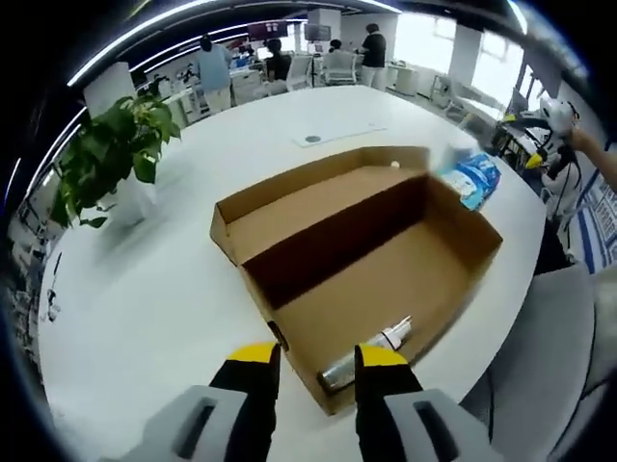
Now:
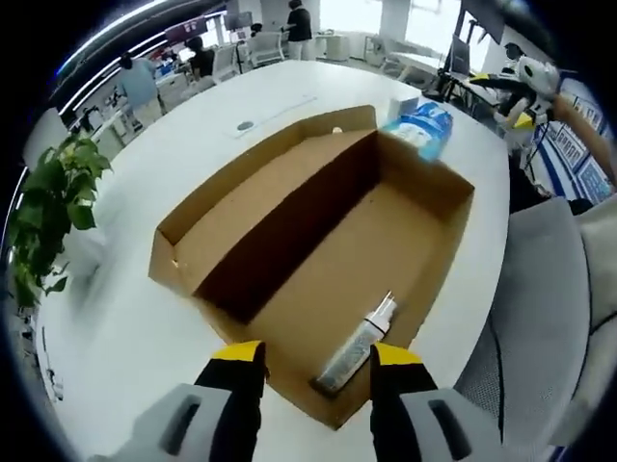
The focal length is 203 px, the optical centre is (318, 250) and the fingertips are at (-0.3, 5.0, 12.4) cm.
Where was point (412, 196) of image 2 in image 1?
[446, 240]
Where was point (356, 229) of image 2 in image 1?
[387, 257]
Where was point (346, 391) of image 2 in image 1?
[347, 389]
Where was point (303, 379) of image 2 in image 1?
[312, 370]
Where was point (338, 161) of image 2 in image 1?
[389, 192]
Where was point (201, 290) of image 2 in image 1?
[248, 266]
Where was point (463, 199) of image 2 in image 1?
[490, 250]
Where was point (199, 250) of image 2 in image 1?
[250, 234]
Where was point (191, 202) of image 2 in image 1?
[253, 191]
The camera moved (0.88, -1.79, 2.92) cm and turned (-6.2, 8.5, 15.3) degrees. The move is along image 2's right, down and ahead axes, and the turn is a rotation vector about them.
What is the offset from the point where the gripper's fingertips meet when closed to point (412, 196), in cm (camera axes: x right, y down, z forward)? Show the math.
Match in image 1: (446, 240)
Lens distortion: too large to triangulate
Estimated depth ≈ 27.6 cm
Right of the camera ≈ 14.2 cm
Down from the camera ≈ -8.2 cm
Offset = (right, down, depth) − fingertips = (14.2, -8.2, 27.6) − (-0.3, 5.0, 12.4) = (14.5, -13.2, 15.2) cm
If I closed now, would that point be between the fingertips? no
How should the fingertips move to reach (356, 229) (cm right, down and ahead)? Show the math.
Match in image 1: (387, 257)
Lens distortion: small
Corrected for the turn = (387, 257) rotated by (6.2, -8.5, -15.3) degrees = (352, 221)
Shift in y = 221 − 229 = -8 px, too small to triangulate
Estimated depth ≈ 26.3 cm
Right of the camera = (x − centre x) × depth ÷ focal length = (356 − 318) × 26.3 ÷ 203 = 4.9 cm
Down from the camera = (y − centre y) × depth ÷ focal length = (229 − 250) × 26.3 ÷ 203 = -2.7 cm
Offset = (right, down, depth) − fingertips = (4.9, -2.7, 26.3) − (-0.3, 5.0, 12.4) = (5.2, -7.7, 13.9) cm
If I closed now, would that point be between the fingertips? no
